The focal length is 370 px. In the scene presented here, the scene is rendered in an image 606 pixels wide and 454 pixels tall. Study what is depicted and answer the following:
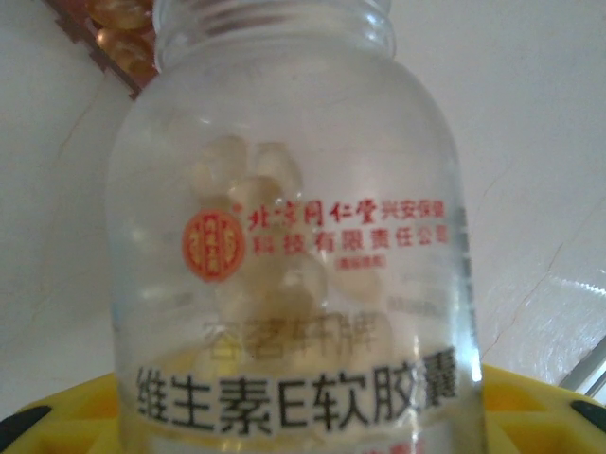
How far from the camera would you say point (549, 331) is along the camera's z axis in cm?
19.8

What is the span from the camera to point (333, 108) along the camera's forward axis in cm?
6.2

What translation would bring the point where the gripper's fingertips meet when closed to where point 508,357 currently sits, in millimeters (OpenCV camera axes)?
(103, 32, 95)

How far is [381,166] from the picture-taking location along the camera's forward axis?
6.1 centimetres

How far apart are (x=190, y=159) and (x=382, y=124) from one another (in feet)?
0.106

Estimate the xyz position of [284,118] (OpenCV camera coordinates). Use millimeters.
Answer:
(-3, -18, 61)

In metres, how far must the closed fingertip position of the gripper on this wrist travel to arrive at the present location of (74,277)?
0.069

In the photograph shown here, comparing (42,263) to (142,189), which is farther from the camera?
(42,263)

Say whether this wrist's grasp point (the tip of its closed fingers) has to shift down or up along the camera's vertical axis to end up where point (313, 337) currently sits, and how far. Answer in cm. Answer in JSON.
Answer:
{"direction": "up", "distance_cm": 2.0}

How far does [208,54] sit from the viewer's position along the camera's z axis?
2.70 inches

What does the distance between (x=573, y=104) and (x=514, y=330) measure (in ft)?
0.359

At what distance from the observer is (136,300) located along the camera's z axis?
60 mm

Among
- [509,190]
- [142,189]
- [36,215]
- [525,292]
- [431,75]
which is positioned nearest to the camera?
[142,189]

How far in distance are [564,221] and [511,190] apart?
0.146 ft

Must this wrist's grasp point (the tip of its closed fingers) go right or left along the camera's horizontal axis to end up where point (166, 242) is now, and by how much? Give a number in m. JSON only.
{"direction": "left", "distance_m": 0.023}

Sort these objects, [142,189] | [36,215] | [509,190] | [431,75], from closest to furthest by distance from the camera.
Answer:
1. [142,189]
2. [36,215]
3. [431,75]
4. [509,190]

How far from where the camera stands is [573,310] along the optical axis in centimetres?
20.2

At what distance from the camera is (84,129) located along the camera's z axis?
0.313 feet

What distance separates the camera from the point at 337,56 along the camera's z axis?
66 millimetres

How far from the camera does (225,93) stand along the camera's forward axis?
0.210 ft

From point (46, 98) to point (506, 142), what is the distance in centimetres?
16.0

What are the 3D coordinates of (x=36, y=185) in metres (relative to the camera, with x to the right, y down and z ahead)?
(-0.068, -0.010, 0.094)

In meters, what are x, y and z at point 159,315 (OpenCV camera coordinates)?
(-0.022, 0.014, 0.057)

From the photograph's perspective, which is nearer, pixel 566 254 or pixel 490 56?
pixel 490 56

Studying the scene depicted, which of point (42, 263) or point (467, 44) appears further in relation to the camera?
point (467, 44)

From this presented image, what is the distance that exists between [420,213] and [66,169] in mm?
89
